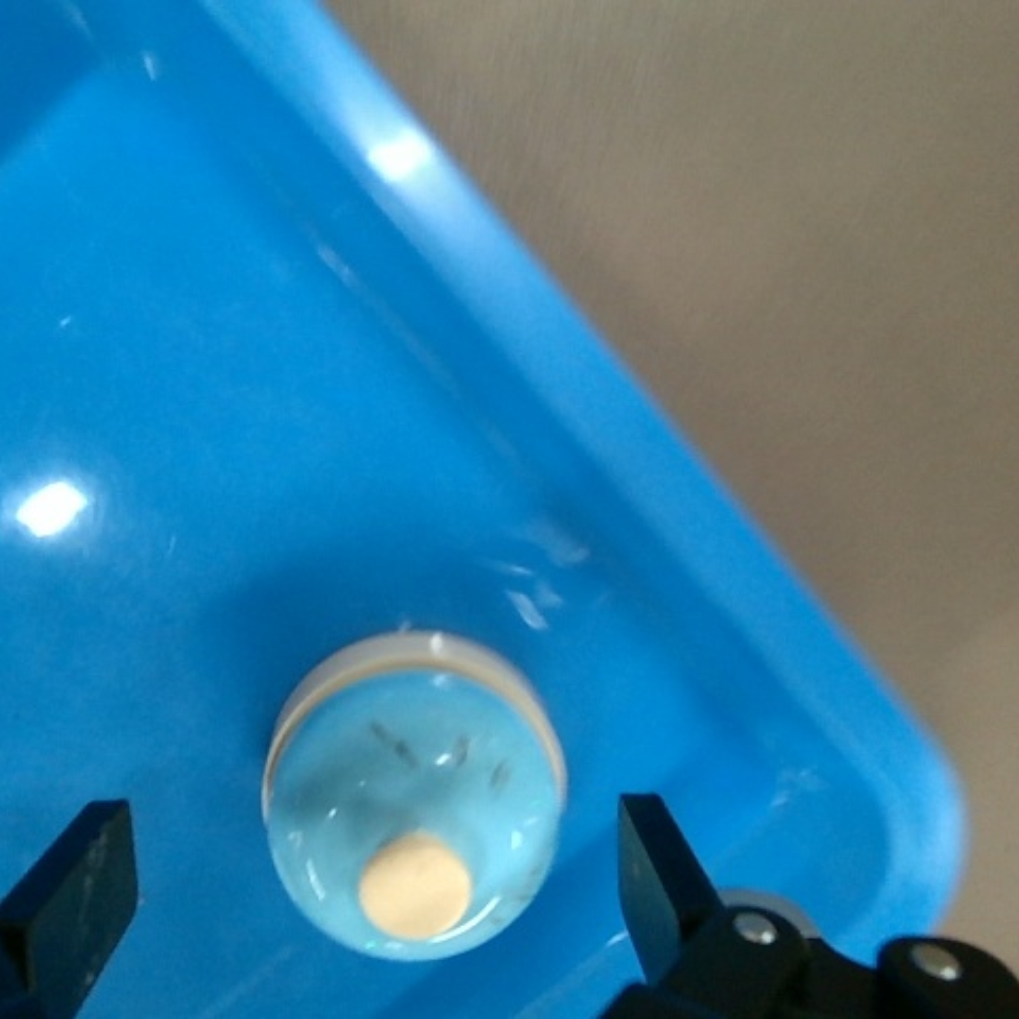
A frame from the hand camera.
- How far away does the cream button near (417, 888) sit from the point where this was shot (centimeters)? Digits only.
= 15.2
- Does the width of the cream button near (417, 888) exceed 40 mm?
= no
